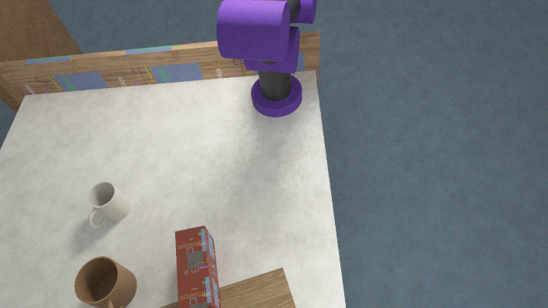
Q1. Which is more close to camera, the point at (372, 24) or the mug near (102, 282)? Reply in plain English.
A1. the mug near (102, 282)

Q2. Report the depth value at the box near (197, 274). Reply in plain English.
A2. Around 66.6 cm.

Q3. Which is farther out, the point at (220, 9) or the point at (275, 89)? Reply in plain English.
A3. That's the point at (275, 89).

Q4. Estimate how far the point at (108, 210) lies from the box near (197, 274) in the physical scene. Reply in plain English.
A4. Around 27.2 cm.

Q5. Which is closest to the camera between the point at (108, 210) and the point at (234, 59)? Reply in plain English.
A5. The point at (108, 210) is closest.

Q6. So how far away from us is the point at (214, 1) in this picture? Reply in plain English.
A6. Maybe 227.6 cm.

